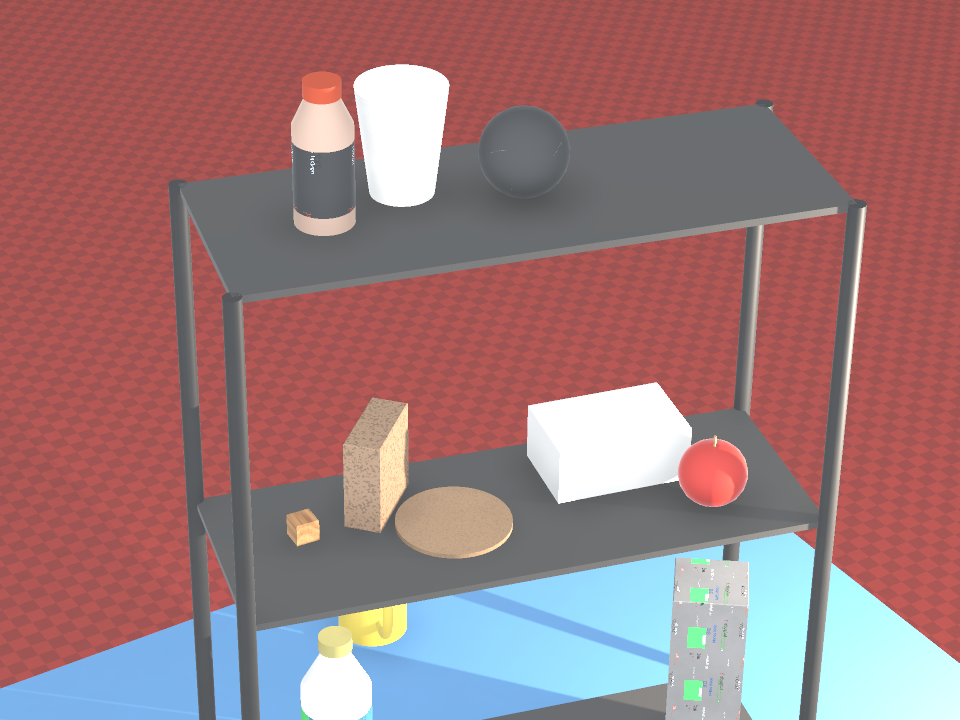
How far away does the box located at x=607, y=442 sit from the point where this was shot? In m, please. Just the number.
2.27

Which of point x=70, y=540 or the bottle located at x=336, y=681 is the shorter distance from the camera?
bottle located at x=336, y=681

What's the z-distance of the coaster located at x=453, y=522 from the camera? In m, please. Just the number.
2.25

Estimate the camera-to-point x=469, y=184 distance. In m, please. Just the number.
2.12

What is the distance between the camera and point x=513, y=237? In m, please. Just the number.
2.05

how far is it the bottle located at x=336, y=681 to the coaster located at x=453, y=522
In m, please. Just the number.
0.19

